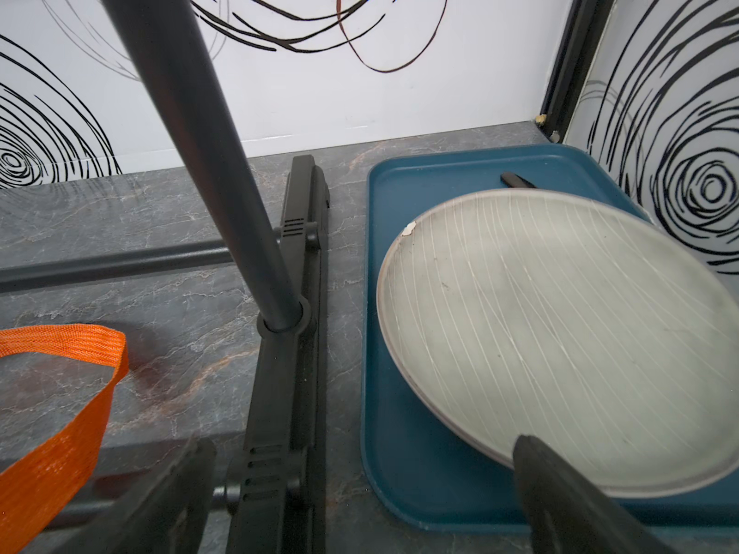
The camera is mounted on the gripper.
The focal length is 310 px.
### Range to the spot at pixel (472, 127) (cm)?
In camera coordinates, the spot at pixel (472, 127) has a depth of 43.5 cm.

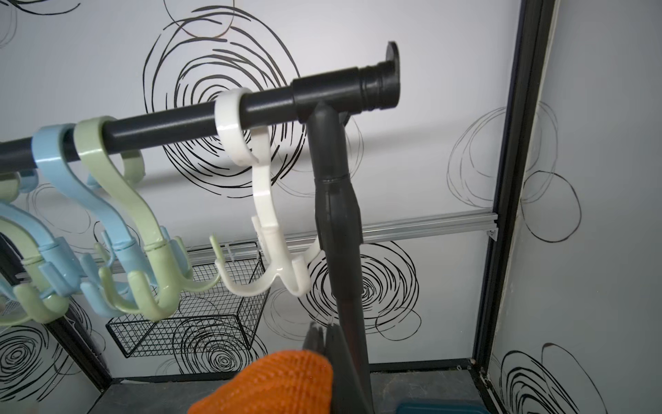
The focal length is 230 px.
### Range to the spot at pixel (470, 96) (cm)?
In camera coordinates, the spot at pixel (470, 96) has a depth of 41.4 cm.

